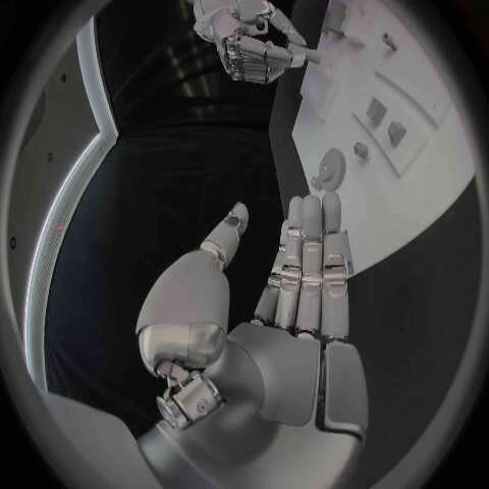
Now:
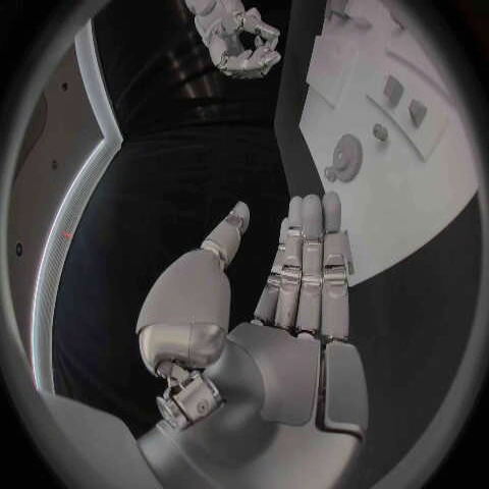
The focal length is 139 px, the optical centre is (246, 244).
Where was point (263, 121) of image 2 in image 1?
[258, 124]
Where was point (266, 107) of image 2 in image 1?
[262, 110]
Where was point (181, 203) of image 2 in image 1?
[176, 201]
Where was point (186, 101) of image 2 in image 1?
[184, 99]
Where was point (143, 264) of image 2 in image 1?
[136, 260]
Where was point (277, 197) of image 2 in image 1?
[269, 199]
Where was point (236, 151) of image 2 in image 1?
[231, 152]
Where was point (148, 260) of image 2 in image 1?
[142, 256]
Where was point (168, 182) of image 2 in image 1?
[163, 180]
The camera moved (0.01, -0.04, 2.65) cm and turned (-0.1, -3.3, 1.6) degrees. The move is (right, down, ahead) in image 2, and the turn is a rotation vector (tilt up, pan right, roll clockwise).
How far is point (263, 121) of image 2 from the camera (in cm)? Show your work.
Match in image 1: (258, 124)
Lens distortion: too large to triangulate
Depth by eye ≈ 116.2 cm
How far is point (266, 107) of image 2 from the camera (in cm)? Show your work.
Match in image 1: (262, 110)
Lens distortion: small
With the camera's turn undone = (262, 110) rotated by (0.1, 3.3, -1.6) degrees = (266, 108)
Shift in y = 108 - 107 = 1 px, too small to triangulate
Depth by eye ≈ 105.8 cm
